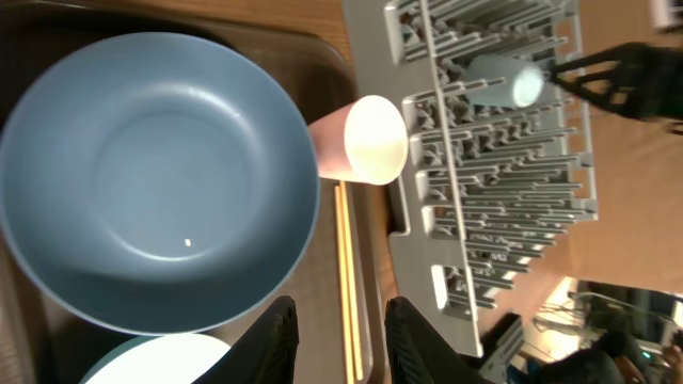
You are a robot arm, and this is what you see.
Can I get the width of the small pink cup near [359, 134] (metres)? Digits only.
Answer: 0.084
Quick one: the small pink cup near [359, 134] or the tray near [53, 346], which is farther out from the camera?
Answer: small pink cup
